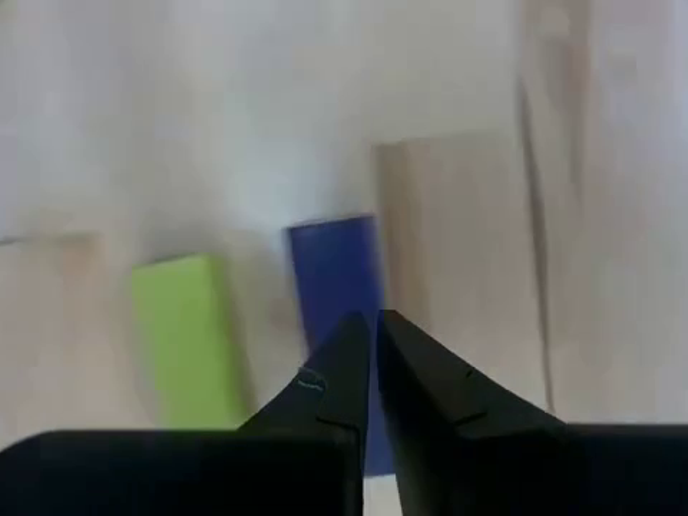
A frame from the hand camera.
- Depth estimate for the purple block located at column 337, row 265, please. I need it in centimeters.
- 13.9 centimeters
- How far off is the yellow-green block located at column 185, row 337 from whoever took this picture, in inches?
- 5.3 inches
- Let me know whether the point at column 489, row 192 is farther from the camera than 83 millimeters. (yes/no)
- Yes
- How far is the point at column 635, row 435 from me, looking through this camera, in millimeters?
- 36 millimeters
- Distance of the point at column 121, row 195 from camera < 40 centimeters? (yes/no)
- Yes
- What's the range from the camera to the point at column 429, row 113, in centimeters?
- 13.7 centimeters
